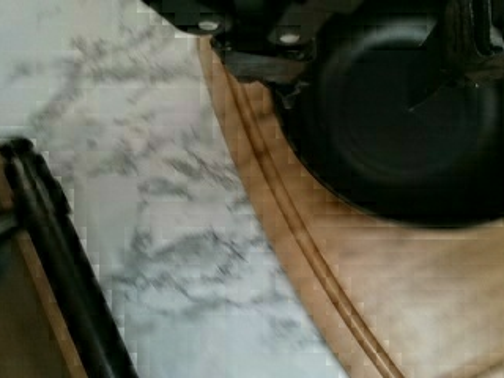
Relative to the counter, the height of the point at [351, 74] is 25 mm.
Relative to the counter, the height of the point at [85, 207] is 0 mm.
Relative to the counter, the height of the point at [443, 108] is 22 mm.
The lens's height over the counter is 327 mm.
